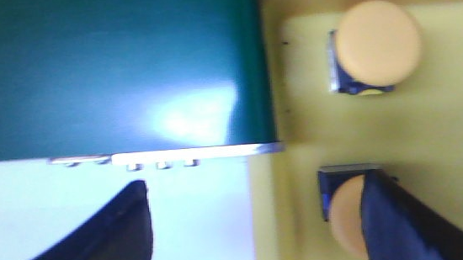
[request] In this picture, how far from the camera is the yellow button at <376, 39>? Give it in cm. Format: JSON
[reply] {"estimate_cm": 18.6}
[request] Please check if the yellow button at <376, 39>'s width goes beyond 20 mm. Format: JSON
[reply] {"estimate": true}
